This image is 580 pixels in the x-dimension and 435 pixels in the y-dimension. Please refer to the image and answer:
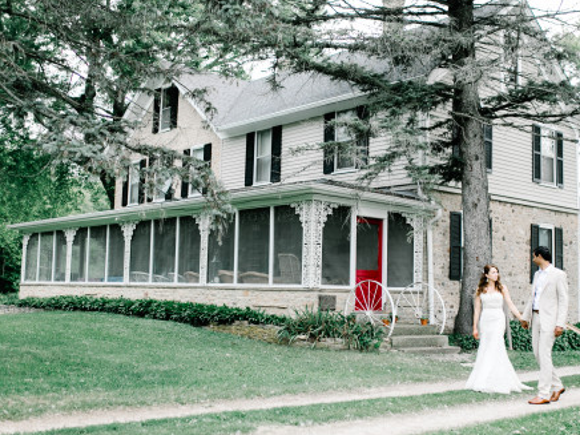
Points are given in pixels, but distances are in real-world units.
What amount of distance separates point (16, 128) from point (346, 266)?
25.7 feet

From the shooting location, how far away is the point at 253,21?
27.7ft

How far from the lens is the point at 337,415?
729 centimetres

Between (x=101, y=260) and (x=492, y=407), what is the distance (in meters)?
17.6

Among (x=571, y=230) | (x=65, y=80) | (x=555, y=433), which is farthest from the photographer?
(x=571, y=230)

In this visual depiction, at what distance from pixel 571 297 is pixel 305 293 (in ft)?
33.8

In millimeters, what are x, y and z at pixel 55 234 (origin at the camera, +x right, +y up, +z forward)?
(-8623, -635, 26329)

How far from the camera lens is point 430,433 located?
6492 millimetres

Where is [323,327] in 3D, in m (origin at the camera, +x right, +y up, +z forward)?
(0.67, -2.18, 13.92)

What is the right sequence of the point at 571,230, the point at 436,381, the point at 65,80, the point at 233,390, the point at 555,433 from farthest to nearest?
the point at 571,230 → the point at 65,80 → the point at 436,381 → the point at 233,390 → the point at 555,433

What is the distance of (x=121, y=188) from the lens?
2668cm

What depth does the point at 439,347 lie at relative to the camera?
14.4 meters

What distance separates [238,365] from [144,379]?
196 cm

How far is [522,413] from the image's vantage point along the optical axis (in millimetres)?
7729

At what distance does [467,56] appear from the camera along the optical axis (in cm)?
1490

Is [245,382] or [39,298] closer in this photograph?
[245,382]

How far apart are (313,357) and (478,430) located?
5.94 metres

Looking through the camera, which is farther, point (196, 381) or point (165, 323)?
point (165, 323)

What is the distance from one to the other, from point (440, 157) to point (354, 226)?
2.77 m

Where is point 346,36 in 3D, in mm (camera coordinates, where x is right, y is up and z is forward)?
(1146, 3663, 14203)

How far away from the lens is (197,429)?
21.0ft

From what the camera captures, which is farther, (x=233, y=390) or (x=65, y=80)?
(x=65, y=80)

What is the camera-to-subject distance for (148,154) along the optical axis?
9.23 metres
